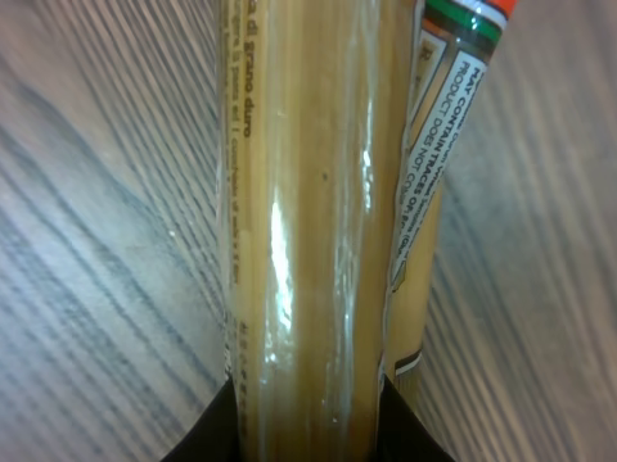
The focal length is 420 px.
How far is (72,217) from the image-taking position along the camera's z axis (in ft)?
0.456

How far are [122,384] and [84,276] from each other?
0.041 m

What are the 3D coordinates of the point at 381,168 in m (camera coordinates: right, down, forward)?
(0.012, -0.010, 0.069)

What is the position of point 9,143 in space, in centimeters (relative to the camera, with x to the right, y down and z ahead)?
(-9.7, -2.9, 13.6)

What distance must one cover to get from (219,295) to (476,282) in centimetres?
8.6

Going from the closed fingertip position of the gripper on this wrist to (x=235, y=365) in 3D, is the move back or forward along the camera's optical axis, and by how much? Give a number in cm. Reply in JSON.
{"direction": "back", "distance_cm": 2.1}

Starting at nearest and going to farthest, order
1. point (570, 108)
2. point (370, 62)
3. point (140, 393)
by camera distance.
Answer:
point (370, 62)
point (570, 108)
point (140, 393)

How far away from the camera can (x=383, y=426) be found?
0.210ft

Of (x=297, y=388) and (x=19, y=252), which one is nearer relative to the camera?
(x=297, y=388)

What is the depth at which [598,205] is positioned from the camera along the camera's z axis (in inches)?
5.15

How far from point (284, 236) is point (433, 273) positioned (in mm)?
84

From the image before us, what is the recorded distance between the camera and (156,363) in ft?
0.480

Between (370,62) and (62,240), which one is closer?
(370,62)

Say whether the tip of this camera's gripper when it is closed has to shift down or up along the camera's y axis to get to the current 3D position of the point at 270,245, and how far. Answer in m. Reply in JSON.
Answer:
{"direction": "up", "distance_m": 0.032}

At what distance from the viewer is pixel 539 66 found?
0.125 m

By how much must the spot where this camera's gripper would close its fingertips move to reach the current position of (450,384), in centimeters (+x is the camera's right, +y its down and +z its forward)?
(4.8, 1.9, 4.8)

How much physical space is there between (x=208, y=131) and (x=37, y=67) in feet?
0.188

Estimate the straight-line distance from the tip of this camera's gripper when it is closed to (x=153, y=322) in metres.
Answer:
0.073

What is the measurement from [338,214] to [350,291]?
0.51 inches

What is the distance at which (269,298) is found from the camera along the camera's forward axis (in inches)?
2.69

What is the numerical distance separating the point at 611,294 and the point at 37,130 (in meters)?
0.195

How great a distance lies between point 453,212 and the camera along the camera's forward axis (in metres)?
0.133

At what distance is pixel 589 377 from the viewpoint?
14.1 centimetres

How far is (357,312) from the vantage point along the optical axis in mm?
70

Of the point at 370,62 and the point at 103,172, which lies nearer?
the point at 370,62

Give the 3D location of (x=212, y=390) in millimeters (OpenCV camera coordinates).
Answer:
(-34, 56, 147)

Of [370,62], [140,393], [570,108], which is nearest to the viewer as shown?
[370,62]
